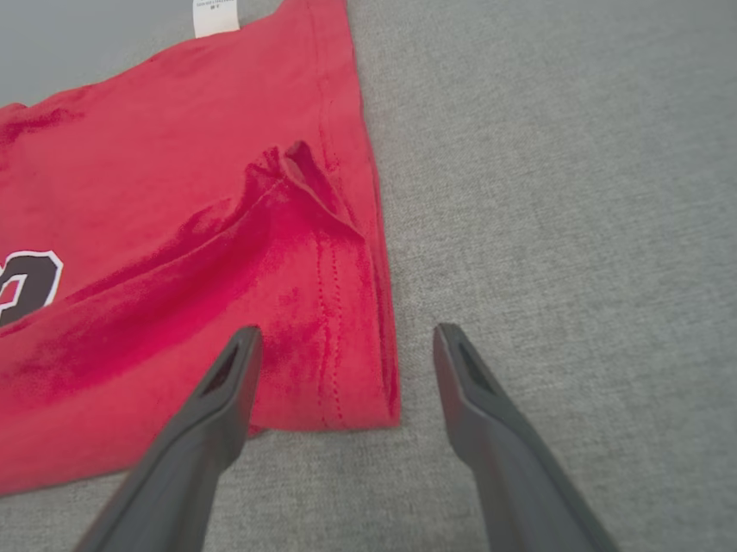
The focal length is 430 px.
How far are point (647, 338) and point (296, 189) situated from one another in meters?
0.105

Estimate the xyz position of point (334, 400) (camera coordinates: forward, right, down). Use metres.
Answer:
(0.111, -0.009, 0.033)

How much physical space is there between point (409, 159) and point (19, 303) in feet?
0.553

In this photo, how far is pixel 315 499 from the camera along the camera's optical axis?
10.8 centimetres

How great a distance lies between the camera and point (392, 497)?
0.342 feet

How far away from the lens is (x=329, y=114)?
0.549ft

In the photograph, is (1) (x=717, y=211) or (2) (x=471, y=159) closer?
(1) (x=717, y=211)

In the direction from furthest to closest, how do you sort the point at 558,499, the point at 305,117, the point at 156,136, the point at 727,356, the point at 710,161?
the point at 156,136 → the point at 305,117 → the point at 710,161 → the point at 727,356 → the point at 558,499

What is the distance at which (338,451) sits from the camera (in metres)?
0.112

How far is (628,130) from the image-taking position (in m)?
0.137

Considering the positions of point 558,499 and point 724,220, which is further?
point 724,220

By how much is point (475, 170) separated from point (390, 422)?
0.086 m

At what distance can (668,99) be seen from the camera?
0.457 ft

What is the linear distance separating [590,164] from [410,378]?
0.086 meters

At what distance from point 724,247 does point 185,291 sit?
15.6 cm

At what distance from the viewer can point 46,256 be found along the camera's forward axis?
17.8 centimetres

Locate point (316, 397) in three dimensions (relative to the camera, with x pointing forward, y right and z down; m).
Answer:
(0.113, -0.014, 0.033)

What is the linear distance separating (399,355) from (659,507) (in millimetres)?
67

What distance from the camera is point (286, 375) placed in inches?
4.65

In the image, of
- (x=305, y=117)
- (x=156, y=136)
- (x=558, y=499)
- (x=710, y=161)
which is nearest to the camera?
(x=558, y=499)

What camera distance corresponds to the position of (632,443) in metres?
0.098

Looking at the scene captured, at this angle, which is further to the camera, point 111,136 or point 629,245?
point 111,136

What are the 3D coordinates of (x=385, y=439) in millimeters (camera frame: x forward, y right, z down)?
(111, 4, 43)
